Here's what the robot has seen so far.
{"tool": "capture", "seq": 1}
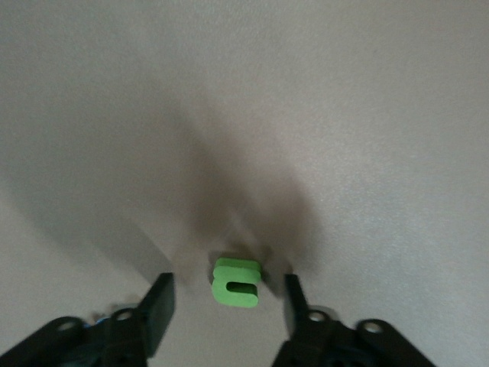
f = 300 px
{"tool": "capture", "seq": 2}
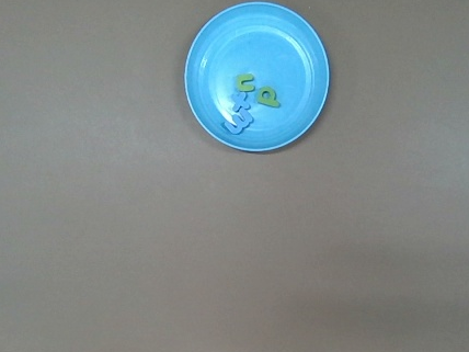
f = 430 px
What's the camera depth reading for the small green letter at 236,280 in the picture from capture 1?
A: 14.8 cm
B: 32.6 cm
A

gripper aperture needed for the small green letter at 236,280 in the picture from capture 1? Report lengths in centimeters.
2.4 cm.

